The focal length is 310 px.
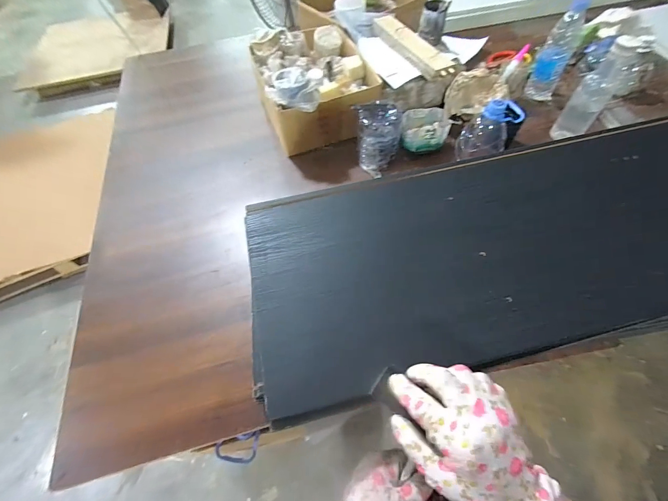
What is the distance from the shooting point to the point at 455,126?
752 mm

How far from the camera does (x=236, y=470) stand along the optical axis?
1065mm

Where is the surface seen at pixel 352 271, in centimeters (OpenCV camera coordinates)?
(2.4, 2.9, 41.9)

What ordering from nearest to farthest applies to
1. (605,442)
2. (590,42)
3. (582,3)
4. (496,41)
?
(582,3), (590,42), (496,41), (605,442)

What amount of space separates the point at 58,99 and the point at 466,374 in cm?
274.7

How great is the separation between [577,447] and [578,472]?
7.4 centimetres

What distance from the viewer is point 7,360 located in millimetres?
1299

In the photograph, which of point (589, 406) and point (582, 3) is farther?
point (589, 406)

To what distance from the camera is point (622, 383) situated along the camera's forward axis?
1155 mm

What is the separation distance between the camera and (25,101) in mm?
1890

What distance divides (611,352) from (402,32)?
4.593 ft

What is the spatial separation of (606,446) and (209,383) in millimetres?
1312

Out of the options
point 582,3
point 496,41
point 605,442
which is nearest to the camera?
point 582,3

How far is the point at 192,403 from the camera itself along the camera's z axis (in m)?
0.462

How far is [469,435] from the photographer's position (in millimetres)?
228

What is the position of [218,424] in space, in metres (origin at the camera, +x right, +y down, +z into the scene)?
(-0.169, 0.254, 0.454)

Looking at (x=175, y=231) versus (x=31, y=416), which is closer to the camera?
(x=175, y=231)

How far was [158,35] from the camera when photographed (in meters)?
2.125

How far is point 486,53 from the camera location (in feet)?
2.877

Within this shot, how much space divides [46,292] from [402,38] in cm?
178.5

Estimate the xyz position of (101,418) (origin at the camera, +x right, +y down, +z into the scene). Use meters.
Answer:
(-0.336, 0.243, 0.450)

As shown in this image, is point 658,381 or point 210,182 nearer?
point 210,182

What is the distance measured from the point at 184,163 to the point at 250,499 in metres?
1.079
